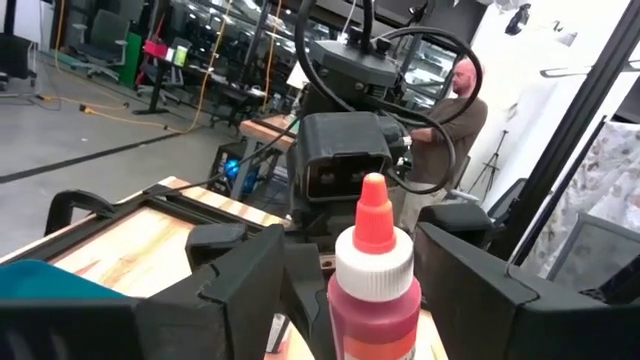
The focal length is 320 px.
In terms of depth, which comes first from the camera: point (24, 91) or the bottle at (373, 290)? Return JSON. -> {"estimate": "bottle at (373, 290)"}
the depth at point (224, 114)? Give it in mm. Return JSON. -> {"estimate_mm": 4447}
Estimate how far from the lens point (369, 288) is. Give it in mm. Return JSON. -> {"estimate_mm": 100}
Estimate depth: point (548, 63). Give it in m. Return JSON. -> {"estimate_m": 3.459}
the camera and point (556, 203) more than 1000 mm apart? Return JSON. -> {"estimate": true}
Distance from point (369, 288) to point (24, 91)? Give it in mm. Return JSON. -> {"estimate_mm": 4333}
